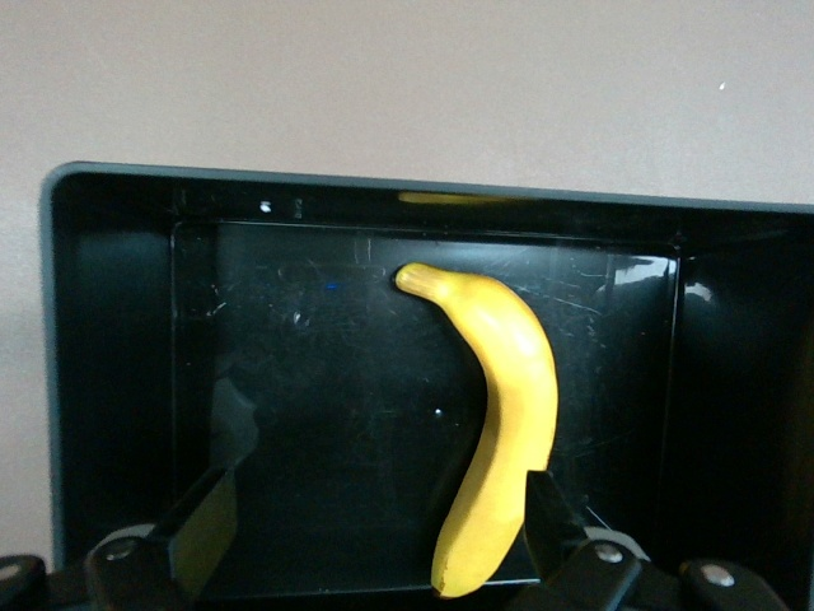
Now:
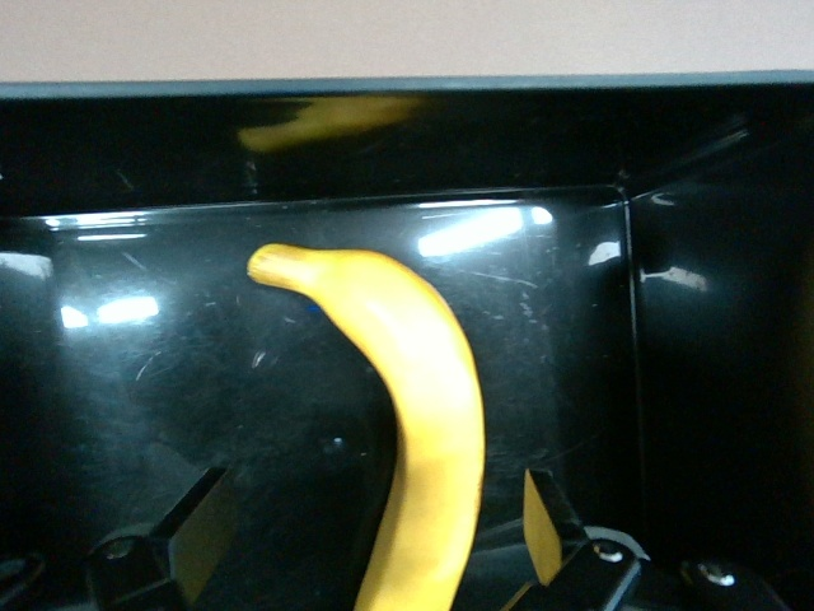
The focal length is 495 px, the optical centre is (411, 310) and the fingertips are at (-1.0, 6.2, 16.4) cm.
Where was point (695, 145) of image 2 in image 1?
[744, 232]
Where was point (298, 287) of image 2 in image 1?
[433, 297]
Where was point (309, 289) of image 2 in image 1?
[441, 301]
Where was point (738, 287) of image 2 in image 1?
[764, 320]
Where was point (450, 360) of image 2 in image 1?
[540, 366]
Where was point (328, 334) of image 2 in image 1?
[444, 332]
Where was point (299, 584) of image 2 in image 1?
[398, 514]
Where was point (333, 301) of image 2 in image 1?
[459, 312]
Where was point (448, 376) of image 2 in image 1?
[537, 377]
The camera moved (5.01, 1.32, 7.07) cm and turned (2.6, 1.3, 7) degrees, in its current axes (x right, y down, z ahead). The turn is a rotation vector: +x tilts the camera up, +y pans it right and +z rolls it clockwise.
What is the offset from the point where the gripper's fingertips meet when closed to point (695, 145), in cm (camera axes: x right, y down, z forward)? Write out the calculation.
Match in image 1: (744, 232)
Lens distortion: small
Corrected for the turn = (744, 232) rotated by (-2.6, -1.3, -7) degrees = (715, 217)
Disparity in y = 217 - 145 = 72 px
Pixels from centre = 217 - 310 = -93 px
Depth = (focal length · move down - pixels from centre · move ahead) / disparity = (495 · 1.32 - (-93) · 7.07) / 72 = (653.4 - (-657.51)) / 72 = 1310.91 / 72 = 18.2 cm
Right of the camera ≈ 10.6 cm
Down from the camera ≈ -6.1 cm
From the fingertips = (right, down, depth) - fingertips = (10.6, -6.1, 18.2) - (-1.0, 6.2, 16.4) = (11.6, -12.3, 1.8) cm
Would the fingertips close on that exact spot? no
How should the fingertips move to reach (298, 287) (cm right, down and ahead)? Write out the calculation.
Match in image 1: (433, 297)
Lens distortion: small
Corrected for the turn = (433, 297) rotated by (-2.6, -1.3, -7) degrees = (421, 318)
Disparity in x = 421 - 298 = 123 px
Pixels from centre = 421 - 411 = 10 px
Depth = (focal length · move right - pixels from centre · move ahead) / disparity = (495 · 5.01 - 10 · 7.07) / 123 = (2479.95 - 70.7) / 123 = 2409.25 / 123 = 19.6 cm
Right of the camera = (x - centre x) · depth / focal length = (298 - 411) · 19.6 / 495 = -4.5 cm
Down from the camera = (y - centre y) · depth / focal length = (287 - 310) · 19.6 / 495 = -0.9 cm
From the fingertips = (right, down, depth) - fingertips = (-4.5, -0.9, 19.6) - (-1.0, 6.2, 16.4) = (-3.5, -7.1, 3.2) cm
Would the fingertips close on that exact spot? no
